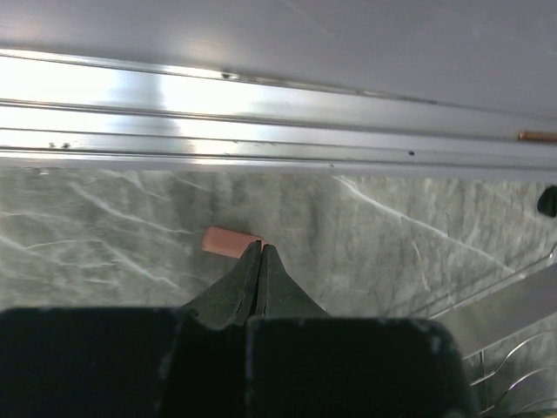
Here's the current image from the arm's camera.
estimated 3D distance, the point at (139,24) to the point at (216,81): 0.04 metres.
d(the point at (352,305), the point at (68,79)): 0.19 metres.
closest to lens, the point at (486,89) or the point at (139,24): The point at (139,24).
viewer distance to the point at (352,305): 0.22 metres.
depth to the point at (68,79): 0.15 metres.
